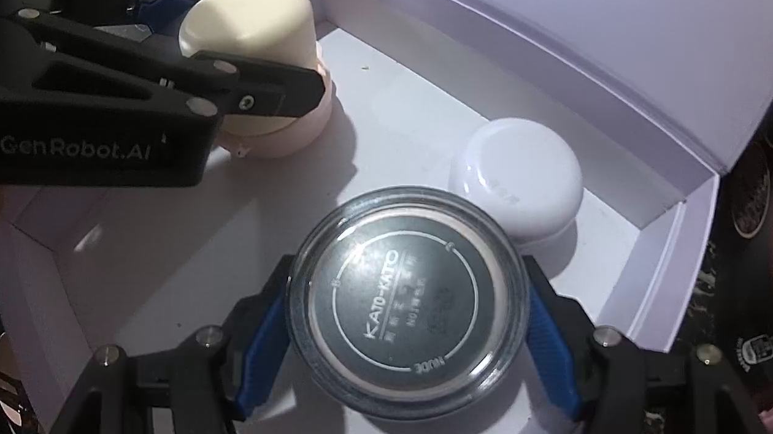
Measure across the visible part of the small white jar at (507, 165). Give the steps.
Actual size ≈ 4.7 cm
Endpoints: (471, 136), (574, 219)
Apparent size = √((574 - 471)² + (219 - 136)²) = 132 px
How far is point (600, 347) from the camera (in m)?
0.070
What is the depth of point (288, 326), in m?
0.093
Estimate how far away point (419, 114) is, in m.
0.180
